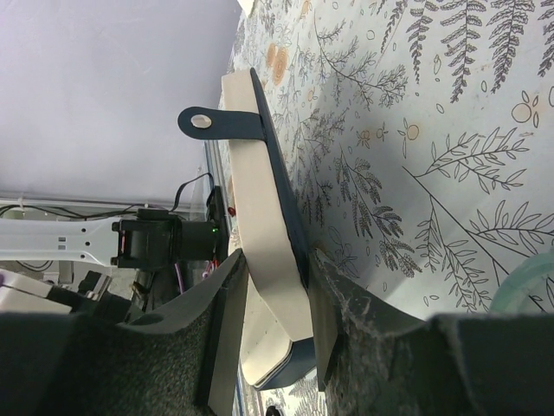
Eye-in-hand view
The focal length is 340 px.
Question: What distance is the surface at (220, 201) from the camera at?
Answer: approx. 0.559 metres

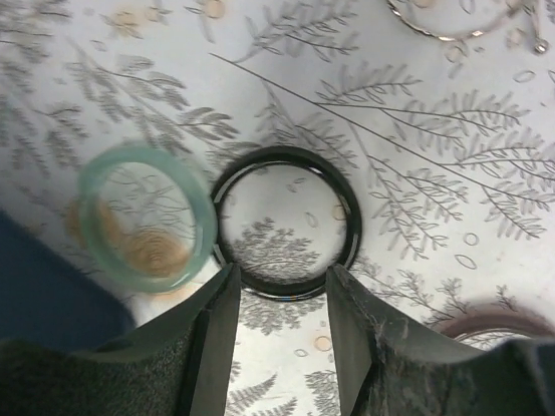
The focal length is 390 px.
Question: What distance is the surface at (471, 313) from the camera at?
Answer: approx. 0.189 metres

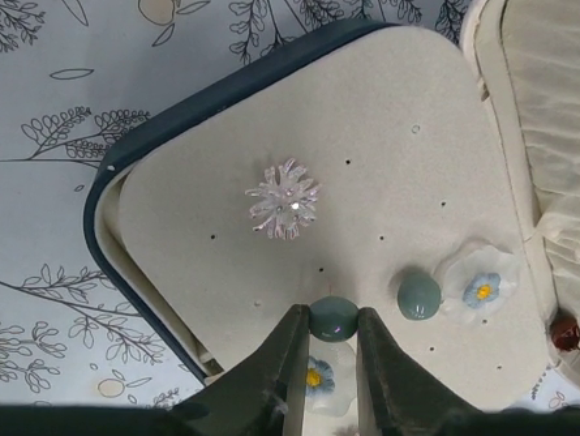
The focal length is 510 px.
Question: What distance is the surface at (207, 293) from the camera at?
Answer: approx. 0.145 metres

